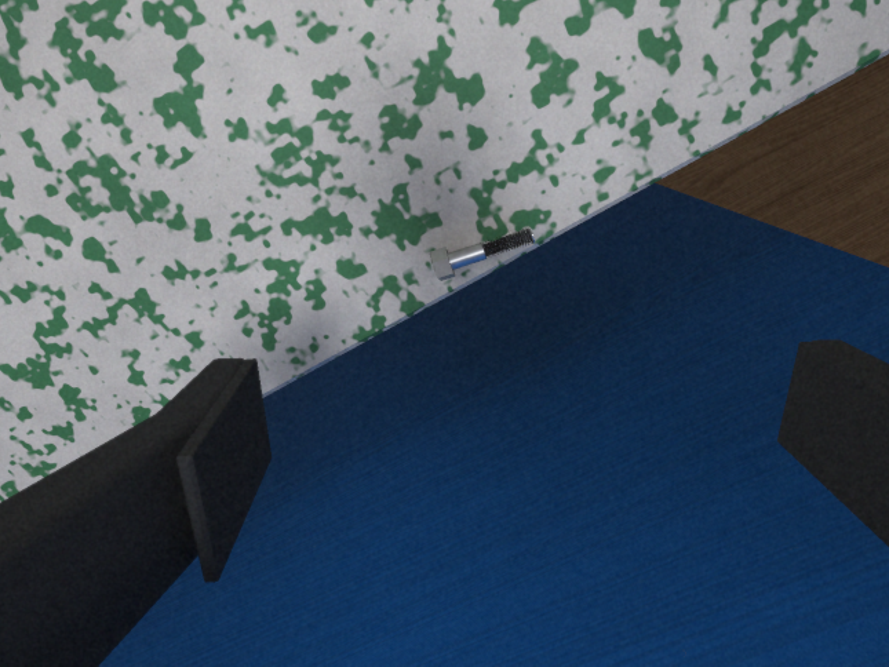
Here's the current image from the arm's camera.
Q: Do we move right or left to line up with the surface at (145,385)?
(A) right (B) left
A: B
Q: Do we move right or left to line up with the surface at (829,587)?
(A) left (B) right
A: B
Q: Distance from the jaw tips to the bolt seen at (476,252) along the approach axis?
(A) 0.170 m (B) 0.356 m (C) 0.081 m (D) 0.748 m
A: C
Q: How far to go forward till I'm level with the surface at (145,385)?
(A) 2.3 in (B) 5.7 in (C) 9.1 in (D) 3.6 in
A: D
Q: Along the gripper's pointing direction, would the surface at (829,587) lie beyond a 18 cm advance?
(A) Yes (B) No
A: B
